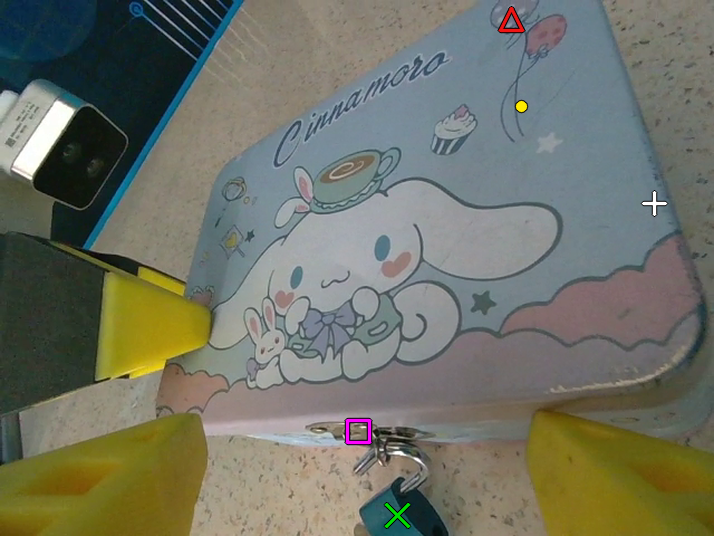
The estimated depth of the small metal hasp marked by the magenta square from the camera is 12.2 centimetres.
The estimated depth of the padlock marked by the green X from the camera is 14.1 centimetres.
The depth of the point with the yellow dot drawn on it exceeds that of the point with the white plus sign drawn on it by 3.0 centimetres.
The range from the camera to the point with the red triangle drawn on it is 12.6 centimetres.
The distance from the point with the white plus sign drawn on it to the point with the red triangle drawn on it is 7.6 centimetres.
